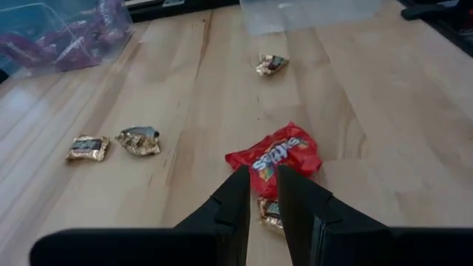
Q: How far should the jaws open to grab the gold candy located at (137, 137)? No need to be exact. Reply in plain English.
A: Maybe 0.04 meters.
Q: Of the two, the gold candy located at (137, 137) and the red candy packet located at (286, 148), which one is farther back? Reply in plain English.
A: Farther: the gold candy
